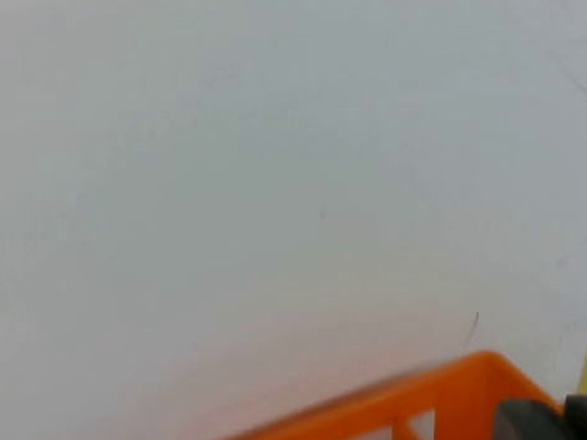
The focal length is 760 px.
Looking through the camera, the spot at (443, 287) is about 18.8in away.
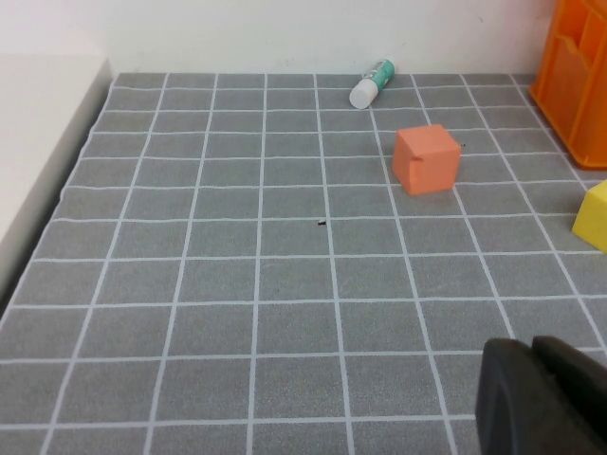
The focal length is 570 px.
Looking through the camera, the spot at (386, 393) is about 11.8in away.
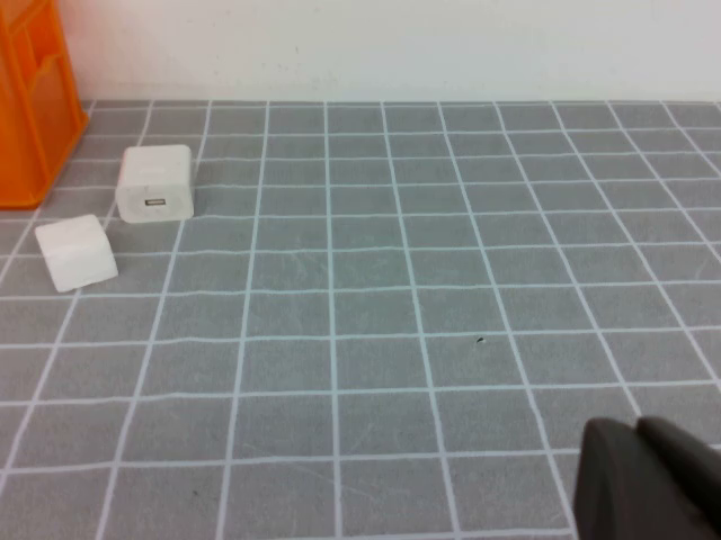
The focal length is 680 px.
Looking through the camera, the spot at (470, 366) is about 15.6in away.
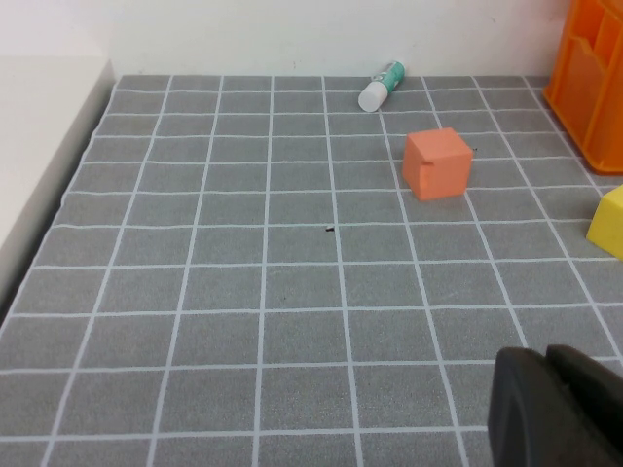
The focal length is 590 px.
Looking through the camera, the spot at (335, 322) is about 13.4in away.
